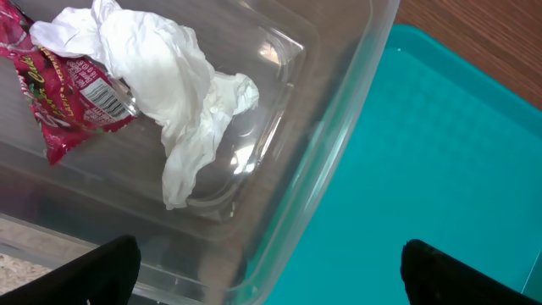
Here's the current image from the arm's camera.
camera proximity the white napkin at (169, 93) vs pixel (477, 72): the white napkin at (169, 93)
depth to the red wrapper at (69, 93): 6.6 inches
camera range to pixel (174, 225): 8.5 inches
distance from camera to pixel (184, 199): 7.1 inches
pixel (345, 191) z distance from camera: 9.6 inches
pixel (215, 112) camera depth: 7.7 inches
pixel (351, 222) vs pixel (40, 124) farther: pixel (351, 222)
